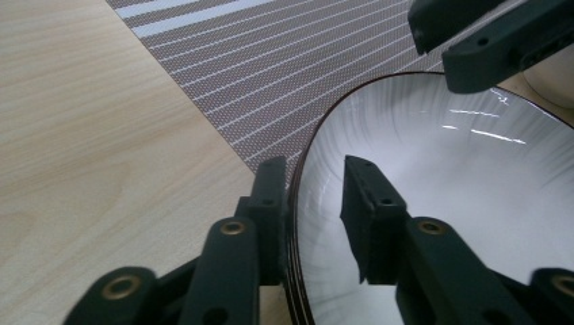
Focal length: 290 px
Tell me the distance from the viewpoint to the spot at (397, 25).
Somewhere near 0.271 m.

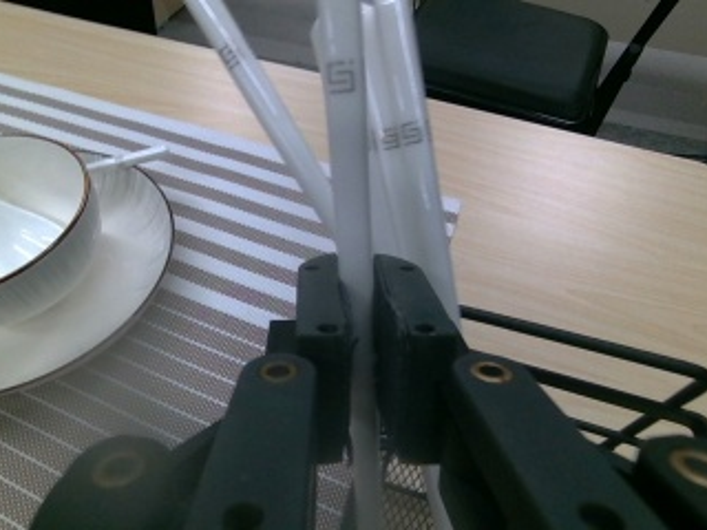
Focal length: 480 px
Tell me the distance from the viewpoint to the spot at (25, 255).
Somewhere near 0.256 m.

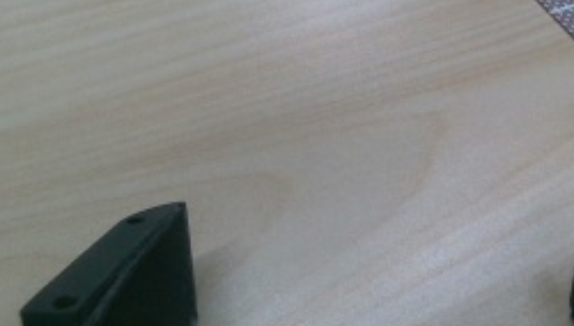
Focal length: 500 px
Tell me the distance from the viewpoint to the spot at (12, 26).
Somewhere near 0.153 m.

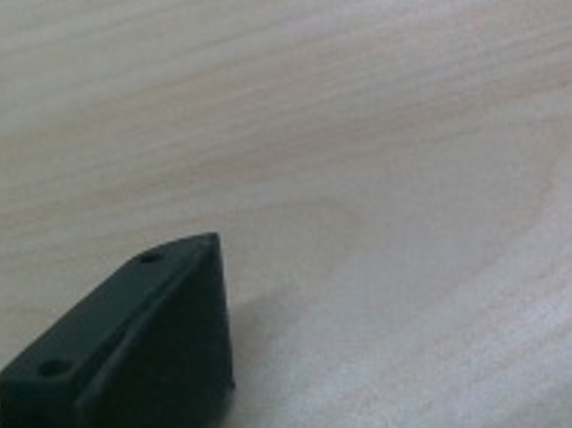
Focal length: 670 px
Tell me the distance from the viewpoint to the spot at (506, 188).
Somewhere near 0.113 m.

